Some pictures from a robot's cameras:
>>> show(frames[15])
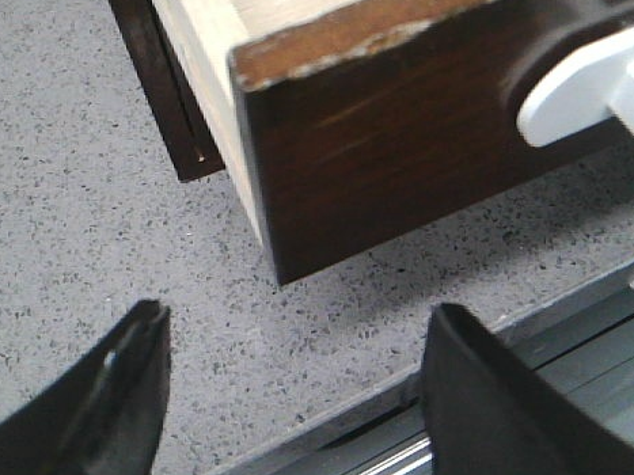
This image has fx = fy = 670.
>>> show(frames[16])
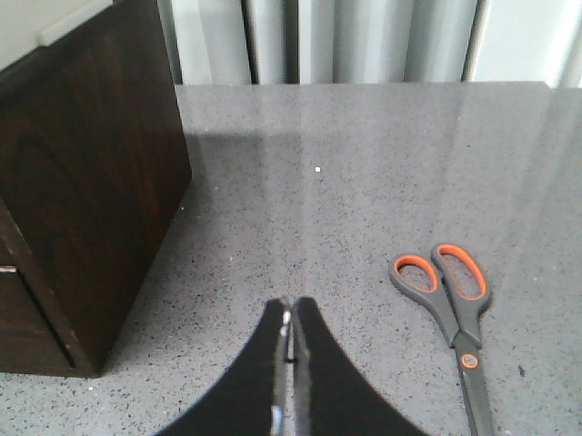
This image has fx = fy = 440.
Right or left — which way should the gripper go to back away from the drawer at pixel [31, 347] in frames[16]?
right
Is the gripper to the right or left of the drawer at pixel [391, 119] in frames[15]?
left
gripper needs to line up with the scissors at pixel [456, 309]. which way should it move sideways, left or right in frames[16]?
right
